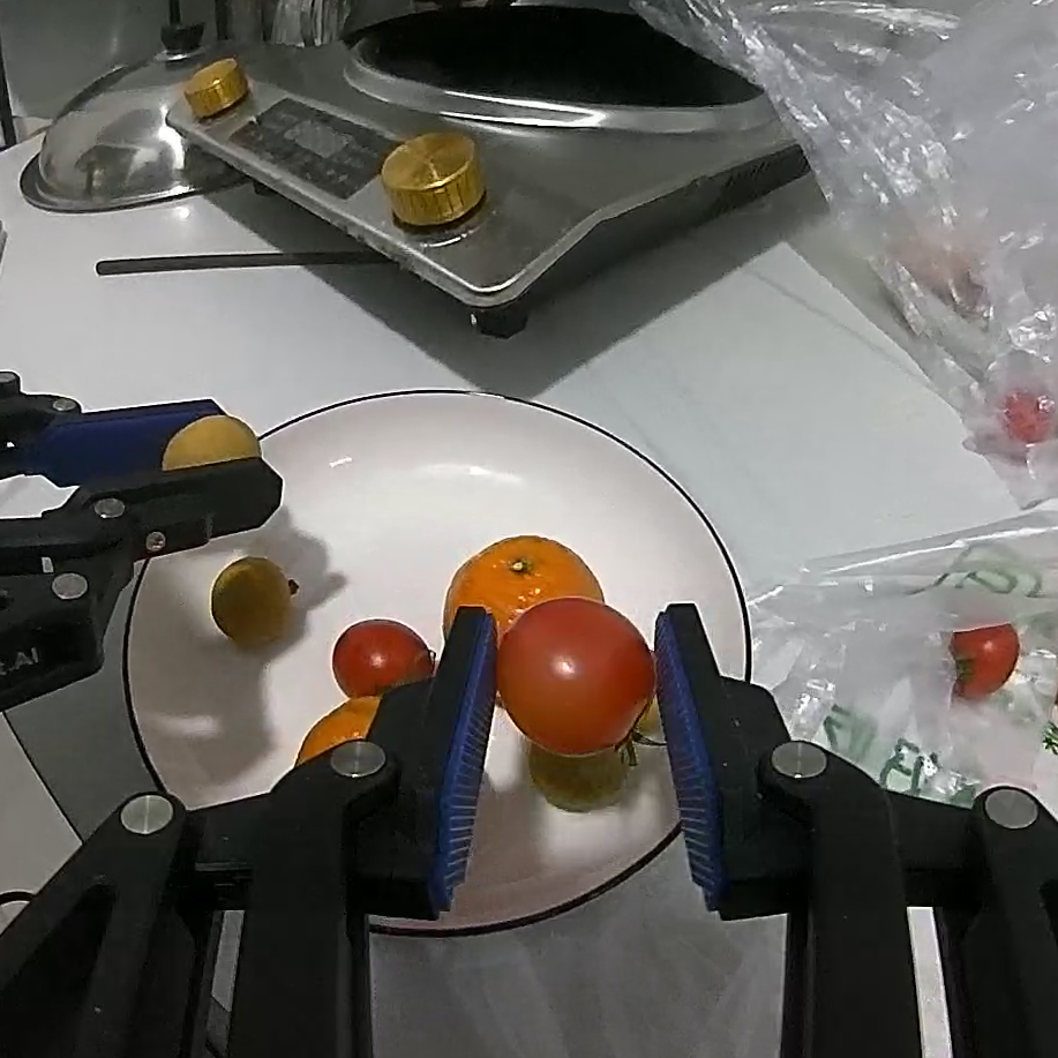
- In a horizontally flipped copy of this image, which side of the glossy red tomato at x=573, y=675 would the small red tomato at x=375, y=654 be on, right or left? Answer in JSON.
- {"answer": "right"}
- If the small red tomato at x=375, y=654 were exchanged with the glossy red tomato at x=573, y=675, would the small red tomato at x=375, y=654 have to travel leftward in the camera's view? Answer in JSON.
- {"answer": "no"}
